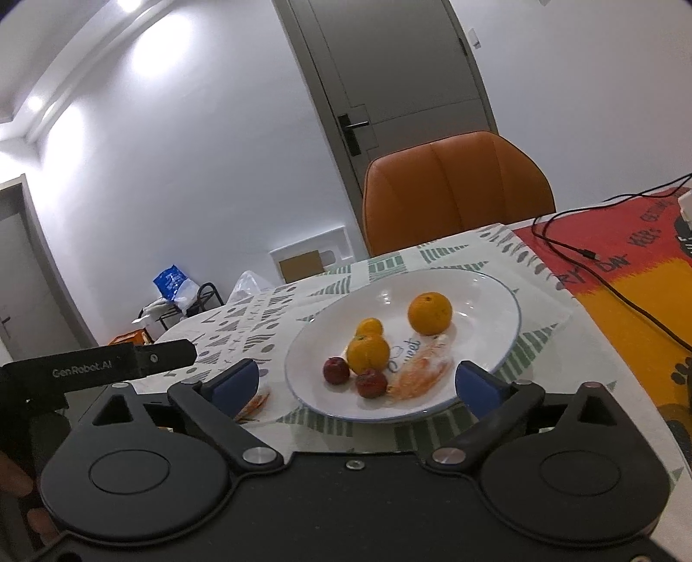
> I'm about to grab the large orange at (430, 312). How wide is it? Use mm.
~42 millimetres
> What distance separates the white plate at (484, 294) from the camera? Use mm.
~285 millimetres
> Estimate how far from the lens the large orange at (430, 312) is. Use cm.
~28.9 centimetres
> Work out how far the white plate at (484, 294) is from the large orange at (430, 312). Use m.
~0.055 metres
